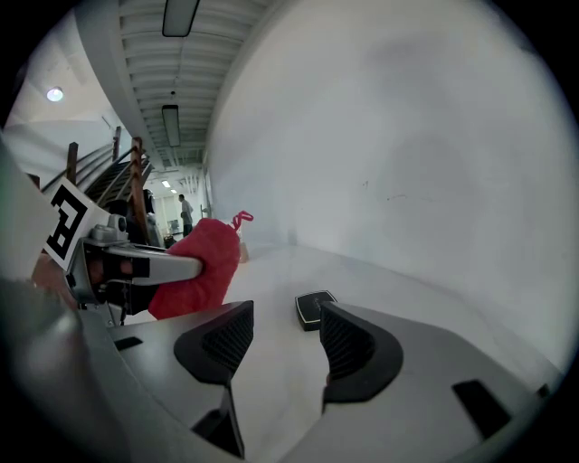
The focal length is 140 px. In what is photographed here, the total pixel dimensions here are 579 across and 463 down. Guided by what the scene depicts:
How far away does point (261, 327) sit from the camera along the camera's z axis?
20.6 cm

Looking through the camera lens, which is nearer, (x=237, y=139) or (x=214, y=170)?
(x=237, y=139)

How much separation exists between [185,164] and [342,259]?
4.01 meters

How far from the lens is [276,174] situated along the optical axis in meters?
0.61

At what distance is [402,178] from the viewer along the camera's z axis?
24.0 centimetres

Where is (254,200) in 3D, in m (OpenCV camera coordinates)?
(-0.225, -0.214, 0.850)

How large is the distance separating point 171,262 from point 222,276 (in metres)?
0.06

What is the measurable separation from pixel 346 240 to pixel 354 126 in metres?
0.32

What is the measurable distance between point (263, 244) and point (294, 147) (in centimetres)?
44.7

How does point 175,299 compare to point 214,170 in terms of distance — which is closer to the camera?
point 175,299

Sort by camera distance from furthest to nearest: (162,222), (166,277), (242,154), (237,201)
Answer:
(162,222) → (237,201) → (242,154) → (166,277)

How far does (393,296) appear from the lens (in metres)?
0.22

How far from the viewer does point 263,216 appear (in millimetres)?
791

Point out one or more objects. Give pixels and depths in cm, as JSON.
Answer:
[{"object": "cloth", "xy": [217, 252], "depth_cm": 14.8}]

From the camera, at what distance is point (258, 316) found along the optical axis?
0.23 metres

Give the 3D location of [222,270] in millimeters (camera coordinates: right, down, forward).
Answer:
(-80, 44, 149)

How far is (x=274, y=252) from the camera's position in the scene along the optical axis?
529 millimetres

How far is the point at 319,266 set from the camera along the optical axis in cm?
38.0
